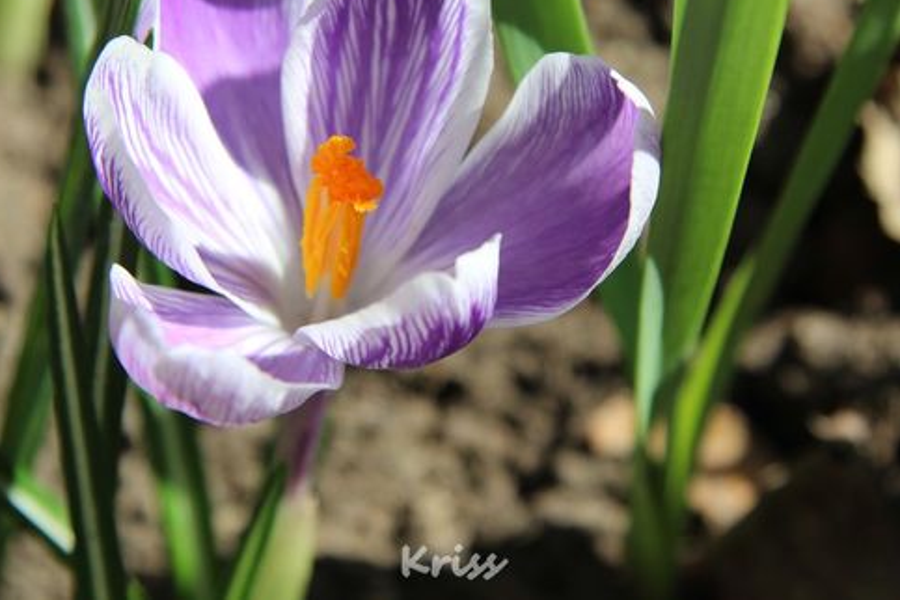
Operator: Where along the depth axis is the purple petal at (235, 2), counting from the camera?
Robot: ~26.0 centimetres
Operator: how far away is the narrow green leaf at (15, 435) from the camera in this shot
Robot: ~28.3 centimetres
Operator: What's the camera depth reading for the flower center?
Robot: ~25.6 centimetres
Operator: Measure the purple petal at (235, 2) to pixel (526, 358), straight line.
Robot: ~11.3 centimetres
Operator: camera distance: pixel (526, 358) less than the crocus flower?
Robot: no
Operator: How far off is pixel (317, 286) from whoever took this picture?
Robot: ~25.8 centimetres
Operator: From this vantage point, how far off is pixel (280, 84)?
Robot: ~26.4 centimetres
